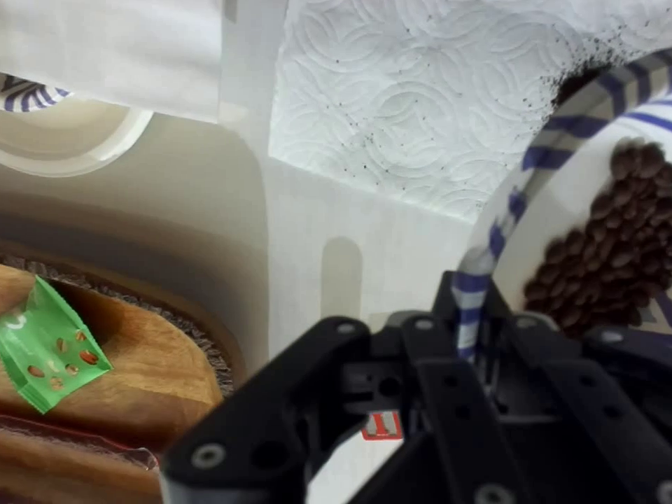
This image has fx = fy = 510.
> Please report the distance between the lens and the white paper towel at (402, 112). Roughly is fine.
31cm.
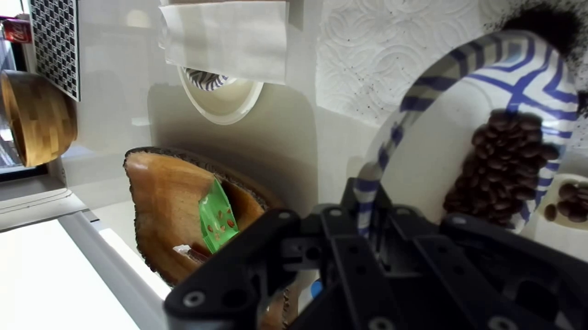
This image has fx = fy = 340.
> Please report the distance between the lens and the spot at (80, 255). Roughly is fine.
110cm.
